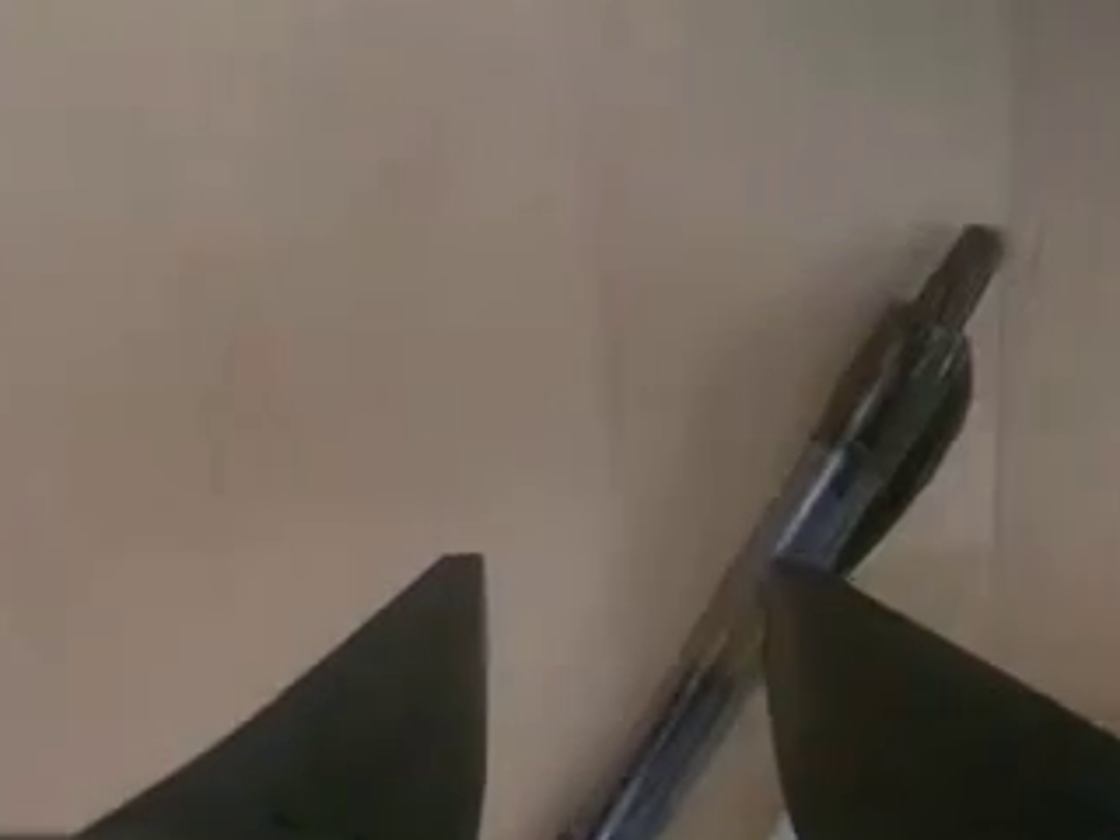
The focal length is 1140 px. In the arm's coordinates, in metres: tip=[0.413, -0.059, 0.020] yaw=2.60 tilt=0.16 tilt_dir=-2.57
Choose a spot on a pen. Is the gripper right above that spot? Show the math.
Pen: pixel (890, 421)
Spot straight below the gripper: (581, 557)
Offset right in the picture: about 0.035 m
Offset up in the picture: about 0.017 m
Picture right, in the arm's axes = (cos(yaw), sin(yaw)) = (cos(2.60), sin(2.60)) = (-0.857, 0.516)
Picture up, in the arm's axes = (-sin(yaw), cos(yaw)) = (-0.516, -0.857)
Move = offset right * picture right + offset up * picture up = 0.035 * (-0.857, 0.516) + 0.017 * (-0.516, -0.857) = (-0.039, 0.003) m
Target = tip + move = (0.413, -0.059) + (-0.039, 0.003) = (0.374, -0.056) m
Distance to move = sqrt((-0.039)^2 + 0.003^2) = 0.039 m
Lined up (within 0.02 m)? 0.039 >= 0.02, so no
